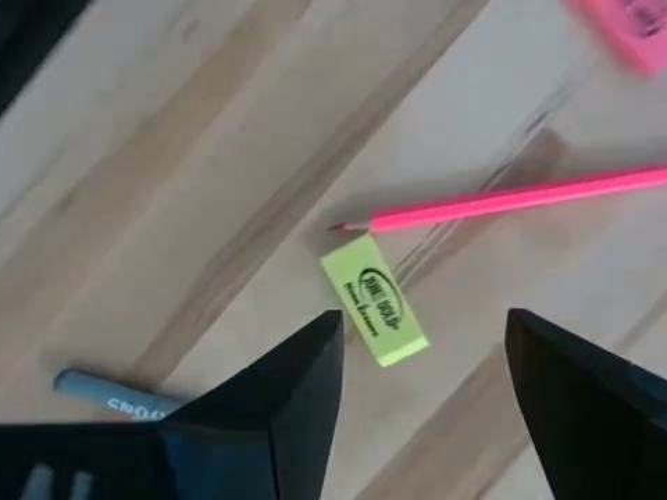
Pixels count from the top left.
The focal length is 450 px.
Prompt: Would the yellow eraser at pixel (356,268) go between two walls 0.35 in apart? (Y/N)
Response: N

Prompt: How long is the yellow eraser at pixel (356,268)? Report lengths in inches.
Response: 2

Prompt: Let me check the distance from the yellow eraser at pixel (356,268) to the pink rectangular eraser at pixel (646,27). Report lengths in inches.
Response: 5

